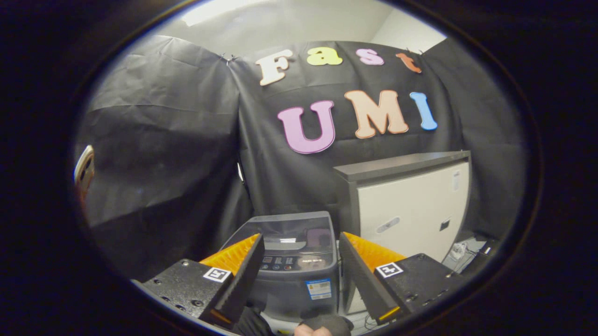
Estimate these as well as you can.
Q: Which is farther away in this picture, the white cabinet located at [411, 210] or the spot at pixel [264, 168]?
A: Of the white cabinet located at [411, 210] and the spot at pixel [264, 168], the one with the larger depth is the spot at pixel [264, 168].
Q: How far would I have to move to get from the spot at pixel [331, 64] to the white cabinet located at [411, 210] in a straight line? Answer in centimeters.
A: The vector from the spot at pixel [331, 64] to the white cabinet located at [411, 210] has a length of 76.2 cm.
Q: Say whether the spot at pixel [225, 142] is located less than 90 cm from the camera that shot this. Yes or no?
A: Yes.
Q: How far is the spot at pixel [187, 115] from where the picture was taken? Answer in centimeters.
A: From the lens, the spot at pixel [187, 115] is about 39.6 cm away.
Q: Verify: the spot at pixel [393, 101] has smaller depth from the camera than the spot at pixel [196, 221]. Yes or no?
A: No.
